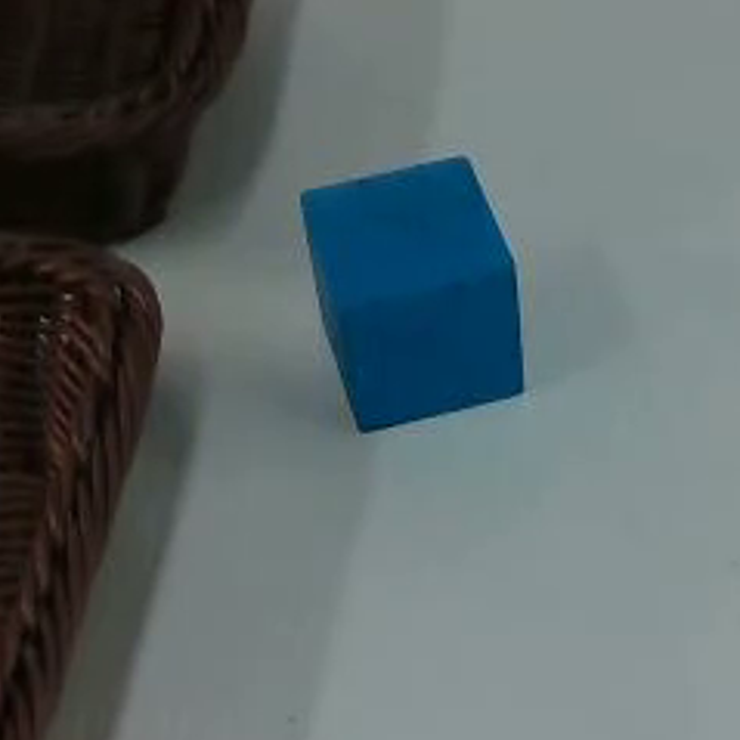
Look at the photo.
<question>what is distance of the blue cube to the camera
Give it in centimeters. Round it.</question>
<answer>49 cm.</answer>
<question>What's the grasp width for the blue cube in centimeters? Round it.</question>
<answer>5 cm.</answer>
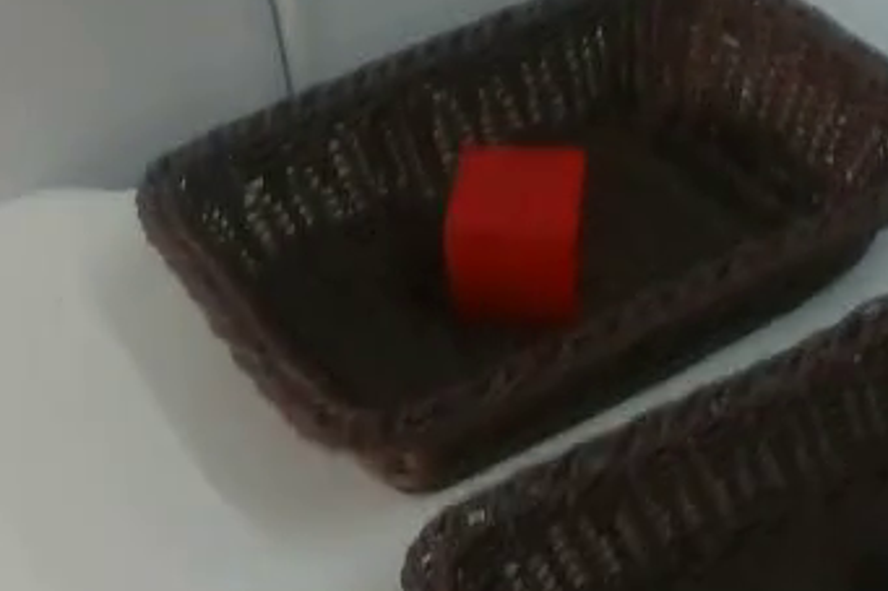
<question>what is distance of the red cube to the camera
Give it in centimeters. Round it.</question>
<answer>59 cm.</answer>
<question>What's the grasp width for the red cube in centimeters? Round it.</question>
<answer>5 cm.</answer>
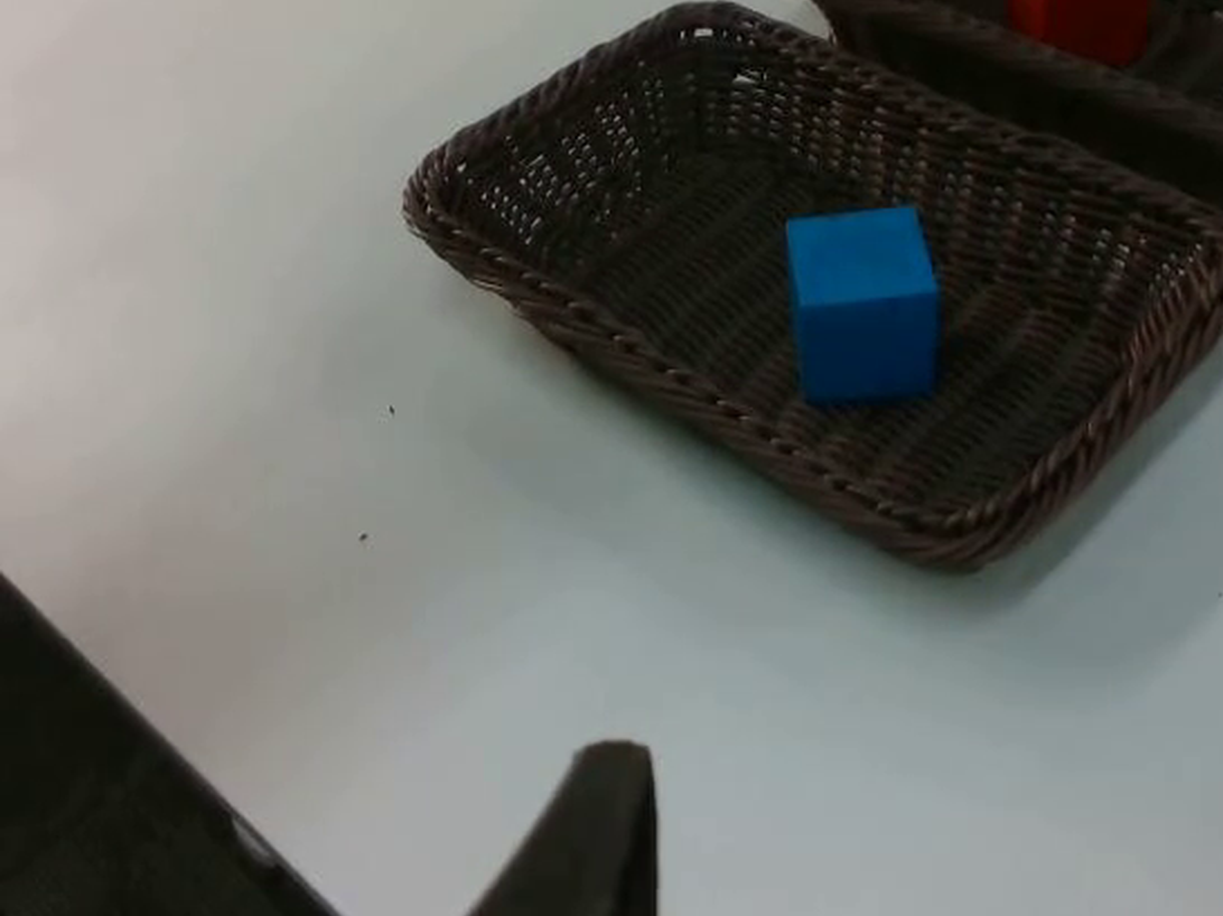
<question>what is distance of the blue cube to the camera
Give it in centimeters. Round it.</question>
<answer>48 cm.</answer>
